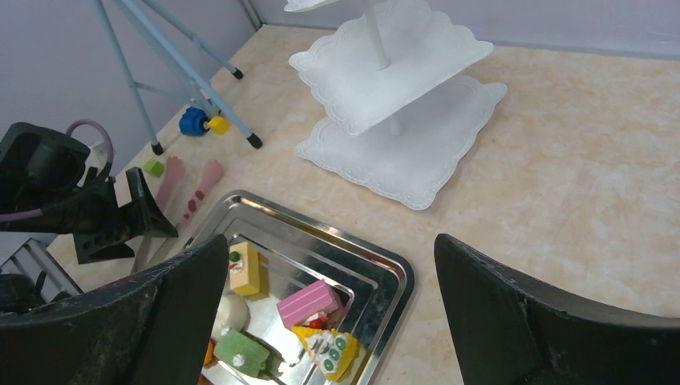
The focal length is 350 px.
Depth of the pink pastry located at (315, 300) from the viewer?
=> ~16.0 inches
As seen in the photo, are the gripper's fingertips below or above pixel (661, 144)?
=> Below
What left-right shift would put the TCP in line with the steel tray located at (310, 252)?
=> Left 1.4 inches
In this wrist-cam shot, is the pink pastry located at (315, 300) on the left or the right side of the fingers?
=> Left
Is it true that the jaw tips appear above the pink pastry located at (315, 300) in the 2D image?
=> Yes
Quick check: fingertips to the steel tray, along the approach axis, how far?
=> ~6.6 inches
